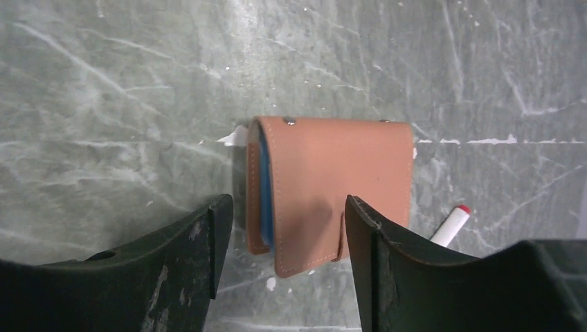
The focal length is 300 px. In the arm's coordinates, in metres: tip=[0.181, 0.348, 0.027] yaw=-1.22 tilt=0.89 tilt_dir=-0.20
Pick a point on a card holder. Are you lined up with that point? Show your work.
Card holder: at (320, 159)
Going straight down, the gripper lands at: (287, 202)
Offset right in the image ≈ 0.017 m
Offset up in the image ≈ 0.020 m
Image right, in the arm's axes = (cos(yaw), sin(yaw)) = (cos(-1.22), sin(-1.22)) = (0.344, -0.939)
Image up, in the arm's axes = (-sin(yaw), cos(yaw)) = (0.939, 0.344)
Move = offset right · image right + offset up · image up = 0.017 · (0.344, -0.939) + 0.020 · (0.939, 0.344) = (0.025, -0.009) m
Target = tip + move = (0.181, 0.348) + (0.025, -0.009) = (0.206, 0.339) m
Distance to move = √(0.025² + (-0.009)²) = 0.027 m
Lined up (within 0.02 m)? 0.027 ≥ 0.02, so no
